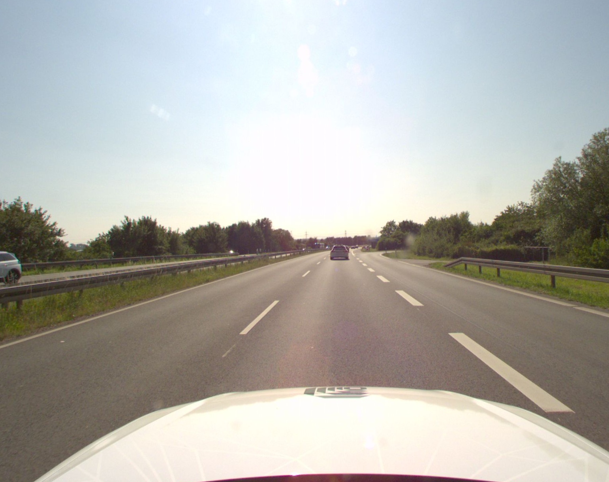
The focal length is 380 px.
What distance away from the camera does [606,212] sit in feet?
86.8

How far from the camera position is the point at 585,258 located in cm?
2113

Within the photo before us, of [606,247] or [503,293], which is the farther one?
[606,247]

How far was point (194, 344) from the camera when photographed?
6.05m

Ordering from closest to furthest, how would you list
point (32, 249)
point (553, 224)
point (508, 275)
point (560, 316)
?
point (560, 316), point (508, 275), point (553, 224), point (32, 249)

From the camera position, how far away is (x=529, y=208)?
200 feet

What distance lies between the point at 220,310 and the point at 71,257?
112 ft

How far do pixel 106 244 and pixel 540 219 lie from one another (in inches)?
2346

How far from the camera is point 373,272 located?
20604 millimetres

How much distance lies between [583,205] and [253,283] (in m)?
27.5

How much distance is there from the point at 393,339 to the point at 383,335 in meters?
0.28

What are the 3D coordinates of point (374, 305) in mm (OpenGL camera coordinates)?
(1774, -1595, -9475)

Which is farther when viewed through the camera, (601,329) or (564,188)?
(564,188)

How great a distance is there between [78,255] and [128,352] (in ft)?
121

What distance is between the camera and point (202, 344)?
6082 mm

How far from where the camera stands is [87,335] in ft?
23.3

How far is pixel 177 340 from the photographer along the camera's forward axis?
6421mm

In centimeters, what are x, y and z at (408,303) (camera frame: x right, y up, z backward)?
(266, -157, -952)

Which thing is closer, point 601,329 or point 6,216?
point 601,329

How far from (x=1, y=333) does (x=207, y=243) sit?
7056 centimetres

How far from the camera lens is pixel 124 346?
6.09m

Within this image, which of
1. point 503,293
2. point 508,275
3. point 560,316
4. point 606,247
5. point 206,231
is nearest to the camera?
point 560,316

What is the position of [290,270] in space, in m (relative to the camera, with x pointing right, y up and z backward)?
(-0.79, -1.78, -23.27)
